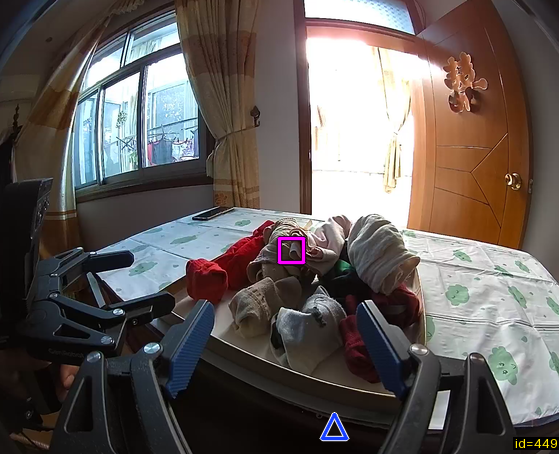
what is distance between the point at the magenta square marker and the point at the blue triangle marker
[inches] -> 7.7 in.
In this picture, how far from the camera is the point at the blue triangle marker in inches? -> 4.3 in.
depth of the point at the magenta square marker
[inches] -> 10.5 in.
